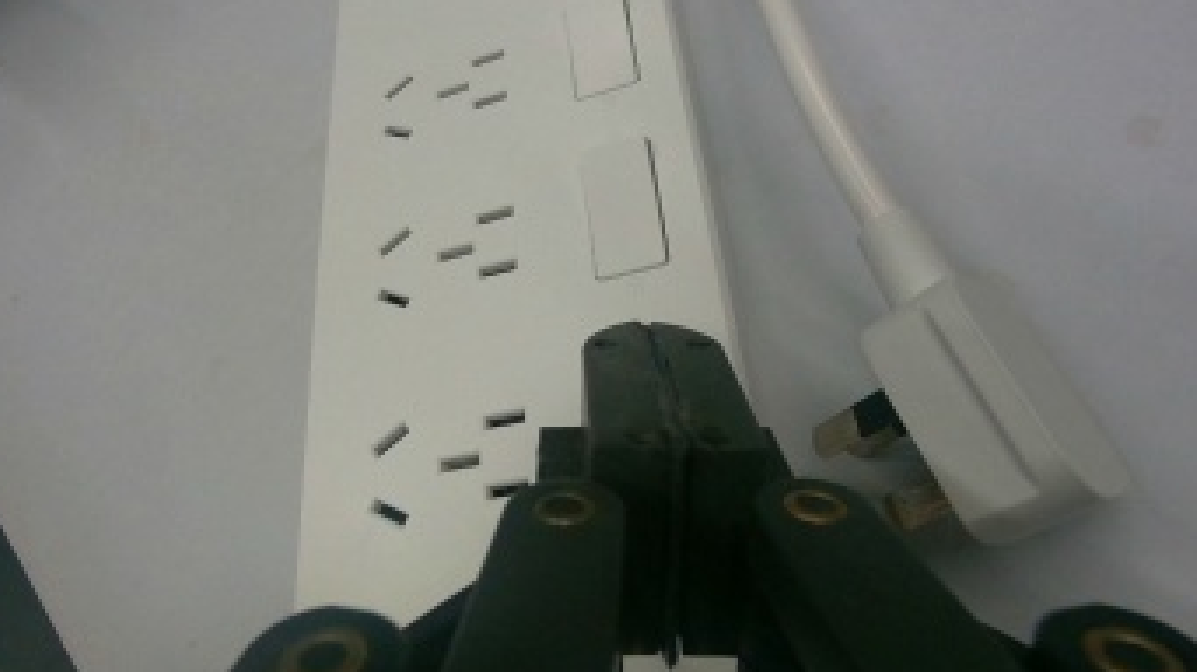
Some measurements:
1. With the gripper opened to 3 centimetres, will the lowest rocker switch at 624,204 fit between the fingers?
yes
2. Range to the lowest rocker switch at 624,204?
14.5 centimetres
3. Estimate depth: the plug at 988,425.
10.0 centimetres
